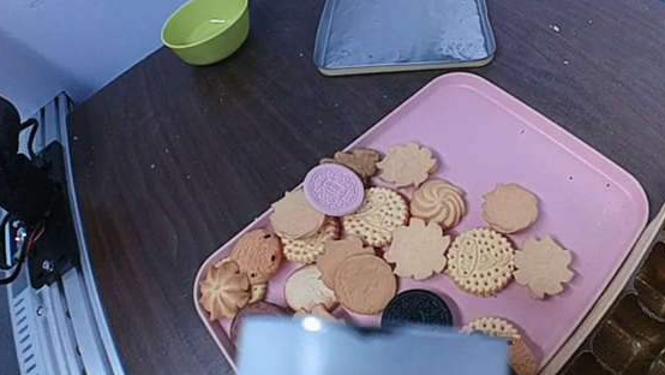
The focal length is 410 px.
> Because of the pink tray at 487,137, which side of the frame is the safe lane, right or left?
left
> Suppose the image is cut down the middle and the two halves trade places. Would the part of the pink tray at 487,137 then sit in the left-hand half?
yes
